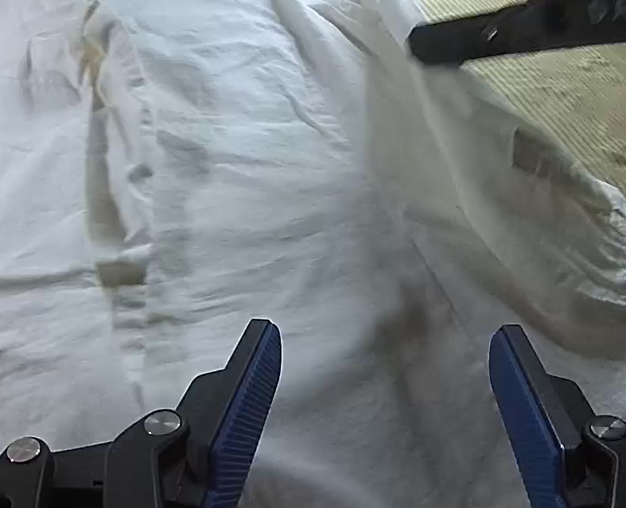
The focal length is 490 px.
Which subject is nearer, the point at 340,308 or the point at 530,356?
the point at 530,356

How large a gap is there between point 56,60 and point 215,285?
17.7 centimetres

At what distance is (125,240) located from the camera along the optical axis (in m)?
0.192

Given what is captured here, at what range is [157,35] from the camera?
0.286m

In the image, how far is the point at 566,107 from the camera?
35.5 centimetres

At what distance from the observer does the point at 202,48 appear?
0.939 feet

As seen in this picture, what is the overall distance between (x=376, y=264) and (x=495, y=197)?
0.061 meters

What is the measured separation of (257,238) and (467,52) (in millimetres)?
114

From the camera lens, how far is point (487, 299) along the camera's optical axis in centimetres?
20.8

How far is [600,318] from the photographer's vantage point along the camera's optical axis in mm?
208

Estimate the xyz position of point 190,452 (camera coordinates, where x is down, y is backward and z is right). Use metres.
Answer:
(0.034, -0.078, -0.022)

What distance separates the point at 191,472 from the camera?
75 millimetres

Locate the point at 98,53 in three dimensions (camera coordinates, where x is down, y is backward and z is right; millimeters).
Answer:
(-106, -237, -123)

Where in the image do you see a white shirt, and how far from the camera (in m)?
(232, 160), 0.233 m

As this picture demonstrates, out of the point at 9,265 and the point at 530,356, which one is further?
the point at 9,265

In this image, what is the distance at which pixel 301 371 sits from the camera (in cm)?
17.0

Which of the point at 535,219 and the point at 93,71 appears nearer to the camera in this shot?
the point at 535,219

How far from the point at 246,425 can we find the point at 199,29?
0.282 m
